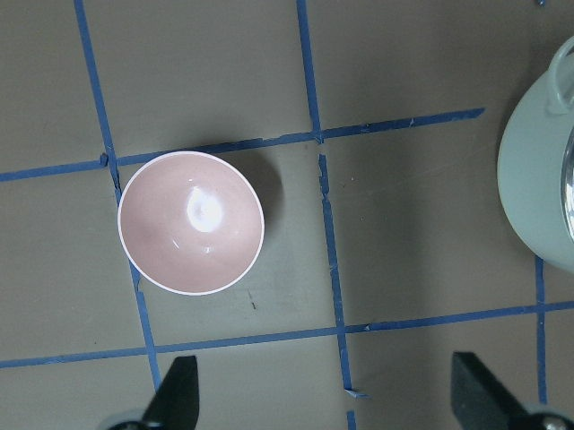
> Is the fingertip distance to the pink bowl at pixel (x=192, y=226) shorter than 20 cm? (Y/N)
N
